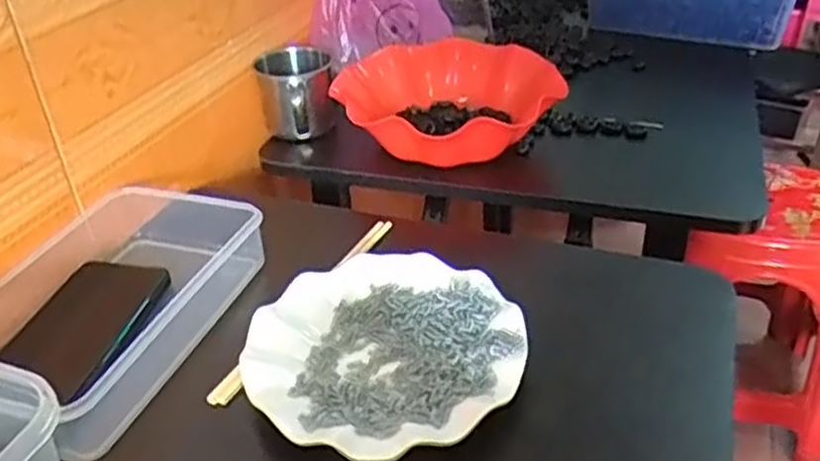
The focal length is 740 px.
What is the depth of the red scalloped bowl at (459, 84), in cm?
76.1
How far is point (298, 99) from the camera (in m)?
0.755
